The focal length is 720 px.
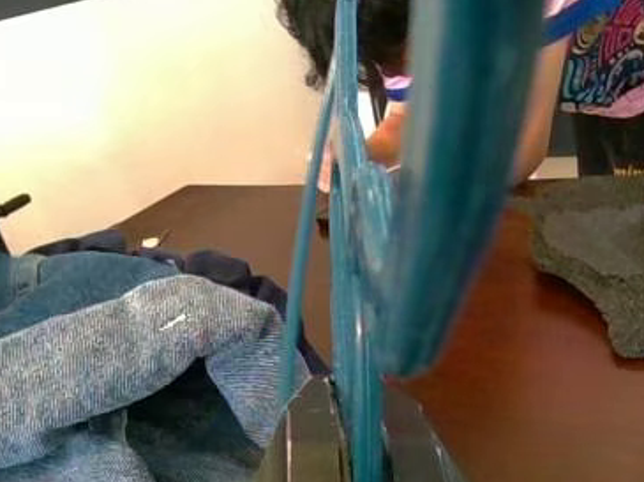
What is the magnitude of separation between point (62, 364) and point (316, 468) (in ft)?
0.31

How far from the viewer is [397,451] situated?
0.08 metres

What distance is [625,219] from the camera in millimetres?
605

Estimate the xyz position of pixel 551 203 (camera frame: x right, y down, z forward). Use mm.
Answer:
(211, -33, 681)

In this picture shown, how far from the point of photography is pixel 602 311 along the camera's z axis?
0.50m

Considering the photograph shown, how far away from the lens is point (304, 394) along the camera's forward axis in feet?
0.30

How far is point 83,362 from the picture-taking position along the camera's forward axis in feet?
0.50

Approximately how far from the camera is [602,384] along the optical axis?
0.44 meters

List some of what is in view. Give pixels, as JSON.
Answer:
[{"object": "hanger", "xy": [461, 156]}]

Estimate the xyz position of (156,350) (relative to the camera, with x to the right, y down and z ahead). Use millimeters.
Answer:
(-36, 24, 152)

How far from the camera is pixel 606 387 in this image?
17.05 inches

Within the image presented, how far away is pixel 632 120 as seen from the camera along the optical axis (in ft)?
3.47
